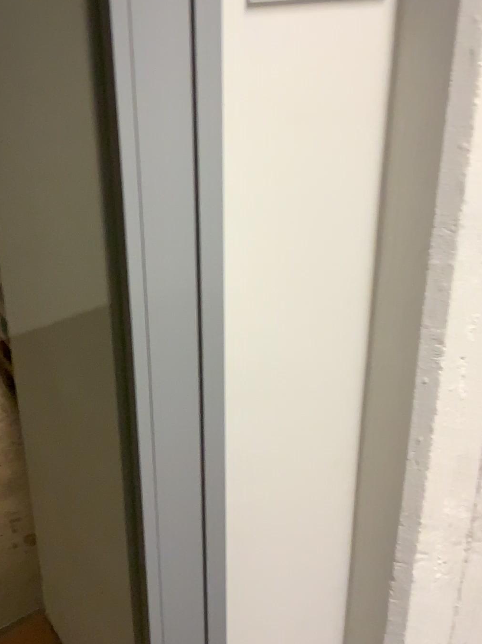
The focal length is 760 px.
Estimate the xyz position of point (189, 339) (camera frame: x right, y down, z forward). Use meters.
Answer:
(-0.06, 0.02, 0.95)

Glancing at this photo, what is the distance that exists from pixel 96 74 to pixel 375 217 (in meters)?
0.45

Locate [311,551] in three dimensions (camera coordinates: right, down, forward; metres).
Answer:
(0.12, 0.38, 1.31)

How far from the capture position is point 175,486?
1044mm

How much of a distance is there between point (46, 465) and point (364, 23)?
1226 mm

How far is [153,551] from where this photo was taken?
1.07m

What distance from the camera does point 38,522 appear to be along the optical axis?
1963 millimetres

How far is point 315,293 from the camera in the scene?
3.51 ft

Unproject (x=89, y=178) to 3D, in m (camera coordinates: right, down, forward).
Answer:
(-0.23, -0.22, 1.15)

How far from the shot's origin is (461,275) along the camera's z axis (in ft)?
3.49

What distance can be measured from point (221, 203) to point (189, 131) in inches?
4.0

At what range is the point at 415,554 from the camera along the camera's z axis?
4.28 ft

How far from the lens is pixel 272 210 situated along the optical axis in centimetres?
96

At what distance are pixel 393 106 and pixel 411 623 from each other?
3.05 ft

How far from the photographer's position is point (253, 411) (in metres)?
1.09

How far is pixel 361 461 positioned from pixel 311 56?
0.65 m

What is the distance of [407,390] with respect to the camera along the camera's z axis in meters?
1.15

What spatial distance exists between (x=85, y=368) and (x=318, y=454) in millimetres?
471
